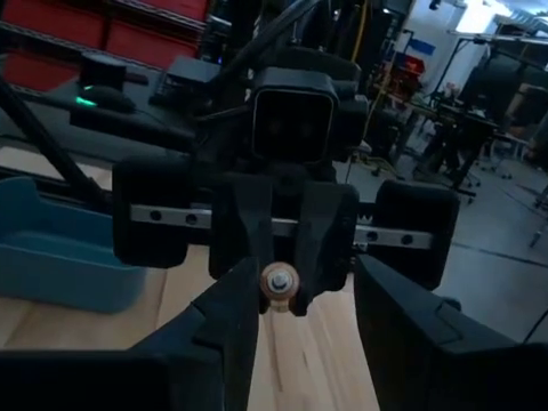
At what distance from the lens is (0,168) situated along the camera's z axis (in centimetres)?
55.7

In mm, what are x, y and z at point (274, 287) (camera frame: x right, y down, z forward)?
(0, 27, 123)

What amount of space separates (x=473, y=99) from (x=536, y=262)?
213.0cm

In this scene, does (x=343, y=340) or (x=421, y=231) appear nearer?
(x=421, y=231)

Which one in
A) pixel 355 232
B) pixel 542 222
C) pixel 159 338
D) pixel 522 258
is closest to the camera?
pixel 159 338

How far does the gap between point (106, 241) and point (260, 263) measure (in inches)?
16.62

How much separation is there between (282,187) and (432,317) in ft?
0.48

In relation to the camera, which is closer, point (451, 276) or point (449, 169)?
point (451, 276)

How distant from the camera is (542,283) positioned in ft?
9.98

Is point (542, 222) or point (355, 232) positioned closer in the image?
point (355, 232)

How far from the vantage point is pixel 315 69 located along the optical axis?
0.26 m

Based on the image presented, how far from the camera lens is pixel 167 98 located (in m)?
0.96

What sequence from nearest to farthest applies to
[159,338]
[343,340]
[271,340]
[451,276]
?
[159,338], [271,340], [343,340], [451,276]

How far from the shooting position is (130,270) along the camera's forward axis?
0.39m

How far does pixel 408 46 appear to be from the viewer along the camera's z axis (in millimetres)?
5059

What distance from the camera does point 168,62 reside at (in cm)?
233.3

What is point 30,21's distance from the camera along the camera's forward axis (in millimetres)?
2118

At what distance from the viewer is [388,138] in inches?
190.25

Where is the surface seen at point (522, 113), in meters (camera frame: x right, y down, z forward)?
(3.147, -1.167, 4.784)

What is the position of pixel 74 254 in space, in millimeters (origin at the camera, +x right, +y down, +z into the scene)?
(-263, 64, 480)

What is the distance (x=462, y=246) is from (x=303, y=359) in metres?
3.19

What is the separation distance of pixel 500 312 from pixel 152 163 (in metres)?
2.81

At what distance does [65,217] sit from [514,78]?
5344 mm
